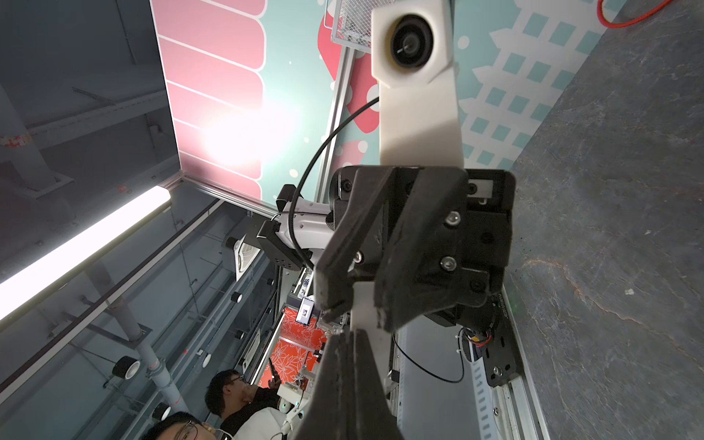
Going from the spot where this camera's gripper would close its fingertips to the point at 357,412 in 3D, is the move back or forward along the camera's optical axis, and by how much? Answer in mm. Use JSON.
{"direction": "back", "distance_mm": 32}

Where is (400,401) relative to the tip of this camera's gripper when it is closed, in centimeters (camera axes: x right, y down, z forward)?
(15.7, 46.5, 62.6)

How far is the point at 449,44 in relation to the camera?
112 millimetres

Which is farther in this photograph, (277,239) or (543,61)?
(543,61)

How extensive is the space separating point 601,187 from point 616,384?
205mm

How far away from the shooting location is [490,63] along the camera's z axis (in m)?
0.495

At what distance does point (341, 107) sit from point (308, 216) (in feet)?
1.200

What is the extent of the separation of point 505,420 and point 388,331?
0.414 m

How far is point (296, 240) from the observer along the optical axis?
0.349m

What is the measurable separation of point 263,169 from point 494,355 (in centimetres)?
73.6

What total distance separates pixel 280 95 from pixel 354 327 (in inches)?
26.66

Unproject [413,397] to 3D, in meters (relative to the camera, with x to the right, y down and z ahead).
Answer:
(0.176, 0.454, 0.648)

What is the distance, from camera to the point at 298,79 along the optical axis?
0.620 meters

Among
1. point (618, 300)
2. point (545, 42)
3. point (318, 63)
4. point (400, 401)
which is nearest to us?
point (618, 300)

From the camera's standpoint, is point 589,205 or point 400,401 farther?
point 400,401

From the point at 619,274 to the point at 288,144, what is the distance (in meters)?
0.701

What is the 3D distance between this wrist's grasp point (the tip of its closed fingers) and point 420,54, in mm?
129

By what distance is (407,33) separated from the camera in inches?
4.66

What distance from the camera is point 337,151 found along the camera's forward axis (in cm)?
68.3

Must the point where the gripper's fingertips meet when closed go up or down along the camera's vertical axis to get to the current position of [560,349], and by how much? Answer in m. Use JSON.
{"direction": "down", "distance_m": 0.103}

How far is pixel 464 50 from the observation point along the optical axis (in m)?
0.496

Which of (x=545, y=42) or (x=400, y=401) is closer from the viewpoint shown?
(x=545, y=42)

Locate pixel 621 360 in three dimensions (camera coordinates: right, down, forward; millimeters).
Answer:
(261, 131, 234)

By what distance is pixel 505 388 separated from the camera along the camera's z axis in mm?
362

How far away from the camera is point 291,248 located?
0.369 meters

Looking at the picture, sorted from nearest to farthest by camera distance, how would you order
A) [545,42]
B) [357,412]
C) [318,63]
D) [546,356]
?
[357,412] < [546,356] < [545,42] < [318,63]

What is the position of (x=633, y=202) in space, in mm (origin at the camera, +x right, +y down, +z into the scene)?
(310, -10, 265)
